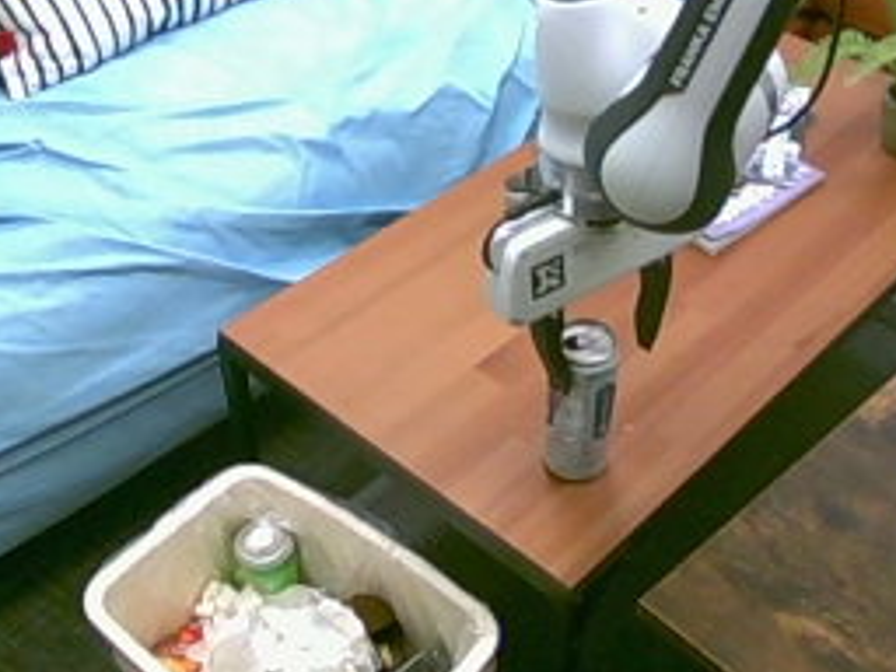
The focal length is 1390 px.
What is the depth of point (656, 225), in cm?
88.5
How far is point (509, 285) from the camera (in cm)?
101.9
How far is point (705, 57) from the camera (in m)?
0.83
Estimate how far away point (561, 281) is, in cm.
104.6
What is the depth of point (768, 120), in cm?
93.3
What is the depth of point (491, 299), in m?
1.05
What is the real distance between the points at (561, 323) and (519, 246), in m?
0.10
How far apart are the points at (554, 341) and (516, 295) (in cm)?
7.6
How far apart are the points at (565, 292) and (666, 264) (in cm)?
11.0
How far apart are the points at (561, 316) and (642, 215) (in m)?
0.21
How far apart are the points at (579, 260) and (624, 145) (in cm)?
19.9
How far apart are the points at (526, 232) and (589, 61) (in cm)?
14.3
